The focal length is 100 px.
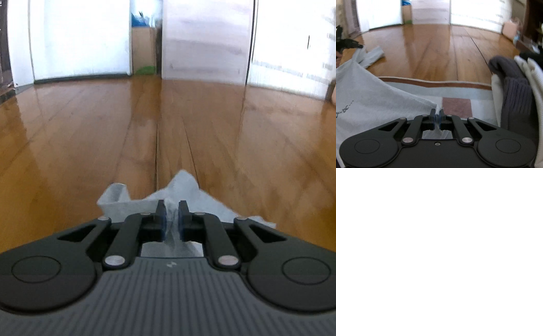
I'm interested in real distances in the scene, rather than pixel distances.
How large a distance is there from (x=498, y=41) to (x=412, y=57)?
776mm

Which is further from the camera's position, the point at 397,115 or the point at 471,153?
the point at 397,115

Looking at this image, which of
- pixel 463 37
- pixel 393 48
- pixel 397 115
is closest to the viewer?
pixel 397 115

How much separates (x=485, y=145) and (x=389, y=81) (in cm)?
31.9

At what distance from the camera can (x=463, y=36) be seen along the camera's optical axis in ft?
2.32

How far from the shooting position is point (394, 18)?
3.407 feet

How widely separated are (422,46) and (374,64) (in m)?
0.27

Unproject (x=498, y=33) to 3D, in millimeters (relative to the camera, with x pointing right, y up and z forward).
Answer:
(748, 648, 989)

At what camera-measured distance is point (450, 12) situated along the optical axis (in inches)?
36.01

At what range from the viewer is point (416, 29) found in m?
0.82

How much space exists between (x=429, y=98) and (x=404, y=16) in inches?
51.08

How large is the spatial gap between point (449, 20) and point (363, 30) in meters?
1.52

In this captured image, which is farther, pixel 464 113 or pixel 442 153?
pixel 464 113

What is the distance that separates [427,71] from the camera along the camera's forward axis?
350 mm

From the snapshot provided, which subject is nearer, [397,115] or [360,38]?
[397,115]

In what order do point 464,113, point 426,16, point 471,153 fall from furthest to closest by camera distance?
point 426,16
point 464,113
point 471,153

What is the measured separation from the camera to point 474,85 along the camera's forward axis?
0.964 ft

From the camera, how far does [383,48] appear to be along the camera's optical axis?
1.673 ft

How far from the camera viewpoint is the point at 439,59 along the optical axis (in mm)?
418

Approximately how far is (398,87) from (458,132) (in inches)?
10.19

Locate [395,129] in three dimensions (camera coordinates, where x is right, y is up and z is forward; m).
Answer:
(-0.033, -0.035, 0.064)

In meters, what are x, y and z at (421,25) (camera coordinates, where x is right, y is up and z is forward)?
(-0.201, 0.664, 0.972)

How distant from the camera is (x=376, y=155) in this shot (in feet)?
0.11
